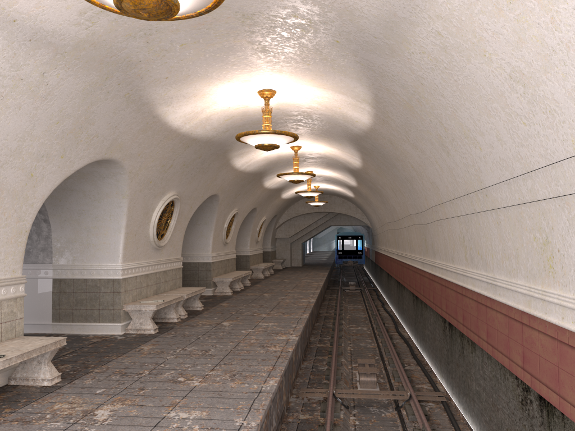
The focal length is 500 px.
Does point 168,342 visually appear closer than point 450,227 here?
No

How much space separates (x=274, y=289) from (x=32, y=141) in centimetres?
1146

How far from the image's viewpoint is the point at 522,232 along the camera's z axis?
4.52 meters

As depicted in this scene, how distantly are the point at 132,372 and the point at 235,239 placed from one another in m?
11.7

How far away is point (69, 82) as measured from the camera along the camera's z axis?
211 inches

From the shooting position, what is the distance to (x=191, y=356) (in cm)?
708

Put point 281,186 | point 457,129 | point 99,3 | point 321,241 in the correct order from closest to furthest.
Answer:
1. point 99,3
2. point 457,129
3. point 281,186
4. point 321,241

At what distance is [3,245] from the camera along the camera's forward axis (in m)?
5.70

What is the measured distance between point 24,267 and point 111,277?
1645 millimetres

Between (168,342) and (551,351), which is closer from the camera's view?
(551,351)

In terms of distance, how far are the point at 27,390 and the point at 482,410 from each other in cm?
555

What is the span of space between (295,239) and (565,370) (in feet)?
81.9

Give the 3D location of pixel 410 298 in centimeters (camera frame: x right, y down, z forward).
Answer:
(335, 228, 1360)

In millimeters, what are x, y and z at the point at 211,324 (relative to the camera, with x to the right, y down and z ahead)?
(-1475, 2122, 9725)

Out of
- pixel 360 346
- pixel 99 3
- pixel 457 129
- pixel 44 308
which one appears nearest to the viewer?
pixel 99 3

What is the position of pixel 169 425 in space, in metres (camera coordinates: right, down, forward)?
(-1.06, 1.88, 4.45)

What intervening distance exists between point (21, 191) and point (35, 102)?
1166 millimetres

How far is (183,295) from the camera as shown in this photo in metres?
10.4

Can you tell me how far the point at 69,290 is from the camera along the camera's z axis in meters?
8.87

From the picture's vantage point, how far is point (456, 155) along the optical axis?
18.7 ft

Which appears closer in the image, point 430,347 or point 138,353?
point 138,353

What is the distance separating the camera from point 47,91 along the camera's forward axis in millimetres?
5222

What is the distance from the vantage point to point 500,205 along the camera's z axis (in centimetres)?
495
